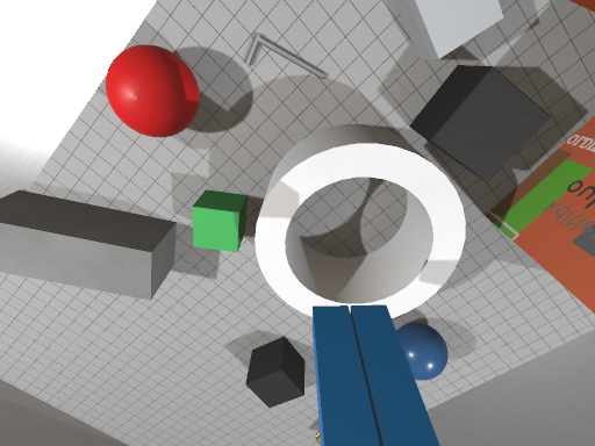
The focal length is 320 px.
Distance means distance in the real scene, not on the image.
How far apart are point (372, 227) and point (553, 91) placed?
0.12 m

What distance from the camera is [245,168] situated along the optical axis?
20.0 cm

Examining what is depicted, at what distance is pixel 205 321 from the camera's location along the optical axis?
0.848 feet

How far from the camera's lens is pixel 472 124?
5.82 inches

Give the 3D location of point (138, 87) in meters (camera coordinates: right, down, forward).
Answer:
(-0.069, -0.059, 0.141)

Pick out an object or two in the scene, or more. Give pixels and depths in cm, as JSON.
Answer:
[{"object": "ball", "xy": [152, 91], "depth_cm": 14.3}, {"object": "hex key", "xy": [281, 52], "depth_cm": 16.8}, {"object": "block", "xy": [219, 221], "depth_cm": 18.7}, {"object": "cube", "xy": [277, 373], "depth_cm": 23.6}]

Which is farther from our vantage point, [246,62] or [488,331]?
[488,331]

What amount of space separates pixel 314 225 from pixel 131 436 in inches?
12.15

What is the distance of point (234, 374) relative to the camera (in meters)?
0.29

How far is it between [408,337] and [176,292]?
0.17m

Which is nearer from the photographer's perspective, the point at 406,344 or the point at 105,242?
the point at 105,242

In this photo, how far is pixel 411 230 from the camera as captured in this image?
19.6 cm

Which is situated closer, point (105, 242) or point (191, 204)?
point (105, 242)

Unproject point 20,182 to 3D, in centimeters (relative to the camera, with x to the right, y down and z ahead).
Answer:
(-18.1, -2.6, 21.1)

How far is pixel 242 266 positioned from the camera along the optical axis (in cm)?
23.3

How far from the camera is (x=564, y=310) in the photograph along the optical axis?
0.794 ft

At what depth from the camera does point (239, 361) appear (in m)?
0.28

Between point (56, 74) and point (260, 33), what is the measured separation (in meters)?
0.12
